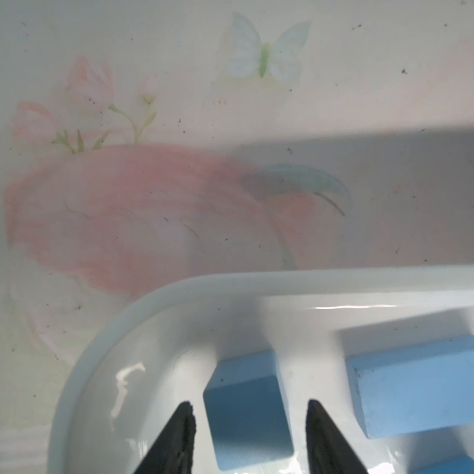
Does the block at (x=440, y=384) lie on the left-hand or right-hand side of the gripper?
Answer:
Looks like right.
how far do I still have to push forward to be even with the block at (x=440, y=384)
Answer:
Around 1.4 cm forward.
